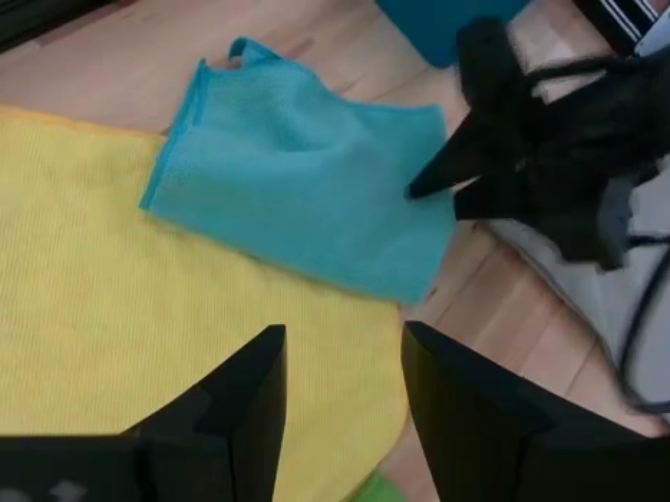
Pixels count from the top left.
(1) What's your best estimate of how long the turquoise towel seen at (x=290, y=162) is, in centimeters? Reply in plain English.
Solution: 20.7 cm or so.
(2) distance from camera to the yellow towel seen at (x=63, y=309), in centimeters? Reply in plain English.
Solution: Maybe 26.2 cm.
